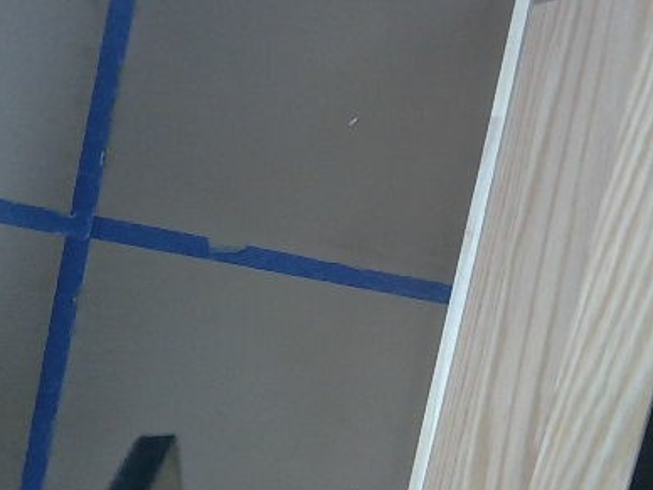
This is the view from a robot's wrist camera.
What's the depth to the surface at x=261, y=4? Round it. Estimated at 34 cm.
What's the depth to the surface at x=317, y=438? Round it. Estimated at 38 cm.
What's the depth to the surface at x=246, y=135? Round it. Estimated at 35 cm.
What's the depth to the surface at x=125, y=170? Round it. Estimated at 34 cm.
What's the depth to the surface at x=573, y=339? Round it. Estimated at 22 cm.
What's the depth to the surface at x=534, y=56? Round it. Estimated at 34 cm.
